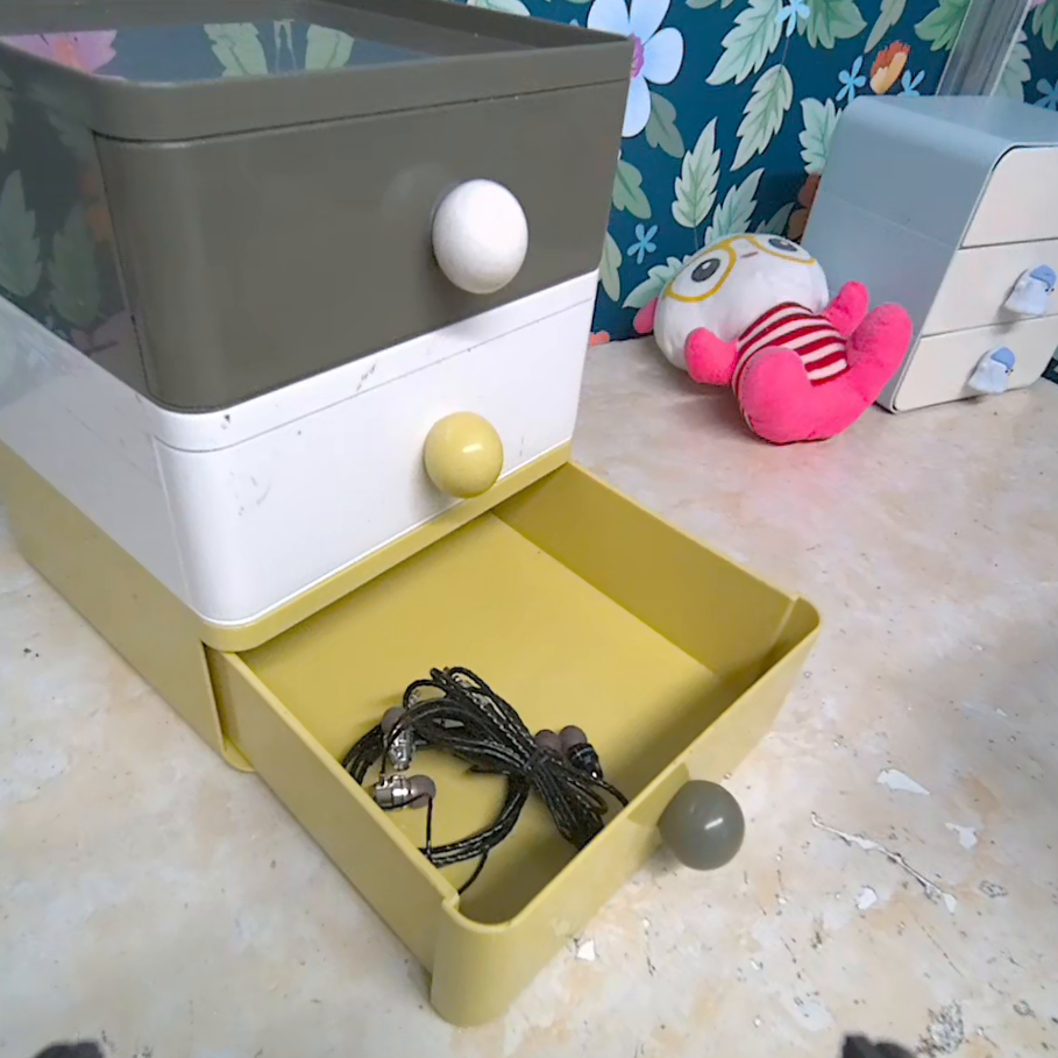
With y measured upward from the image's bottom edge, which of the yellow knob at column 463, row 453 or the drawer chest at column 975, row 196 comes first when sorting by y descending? the drawer chest
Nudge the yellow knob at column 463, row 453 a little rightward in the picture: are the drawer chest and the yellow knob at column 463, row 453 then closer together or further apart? closer together
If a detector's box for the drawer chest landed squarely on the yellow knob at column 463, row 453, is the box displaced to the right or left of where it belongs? left
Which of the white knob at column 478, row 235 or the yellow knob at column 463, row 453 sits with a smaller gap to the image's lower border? the yellow knob
